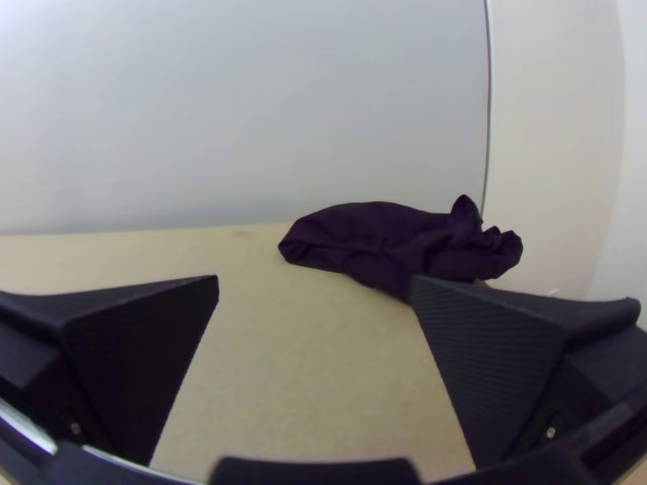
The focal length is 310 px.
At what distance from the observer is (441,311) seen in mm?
87

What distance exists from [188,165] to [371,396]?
0.51 meters

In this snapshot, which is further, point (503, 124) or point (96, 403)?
point (503, 124)

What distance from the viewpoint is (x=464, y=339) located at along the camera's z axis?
7.5 centimetres

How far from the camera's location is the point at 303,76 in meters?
0.52

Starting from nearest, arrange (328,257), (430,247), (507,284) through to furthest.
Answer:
1. (430,247)
2. (328,257)
3. (507,284)

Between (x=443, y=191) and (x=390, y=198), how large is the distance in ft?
0.47

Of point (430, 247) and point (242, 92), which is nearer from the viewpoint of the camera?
point (430, 247)

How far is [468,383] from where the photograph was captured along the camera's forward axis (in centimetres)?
7.2

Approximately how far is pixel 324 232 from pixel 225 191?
25.5 cm

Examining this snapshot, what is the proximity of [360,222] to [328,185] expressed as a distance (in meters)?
0.21

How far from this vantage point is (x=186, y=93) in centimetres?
48.8

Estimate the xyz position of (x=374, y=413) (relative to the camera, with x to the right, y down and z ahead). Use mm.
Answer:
(38, 131, 206)

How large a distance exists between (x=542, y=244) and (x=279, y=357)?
39.16 inches

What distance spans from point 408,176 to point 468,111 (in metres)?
0.22

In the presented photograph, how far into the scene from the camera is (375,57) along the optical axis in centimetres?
53.2

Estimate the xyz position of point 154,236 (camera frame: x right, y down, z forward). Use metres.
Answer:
(-0.306, -0.004, 0.502)

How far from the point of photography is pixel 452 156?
65.7 centimetres

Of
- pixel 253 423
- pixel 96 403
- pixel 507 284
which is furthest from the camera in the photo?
pixel 507 284

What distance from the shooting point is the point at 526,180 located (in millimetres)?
740

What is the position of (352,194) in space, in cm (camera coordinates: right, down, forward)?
(6.1, -10.0, 63.8)

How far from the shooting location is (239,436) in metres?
0.18

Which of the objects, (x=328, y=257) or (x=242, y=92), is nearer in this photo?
(x=328, y=257)
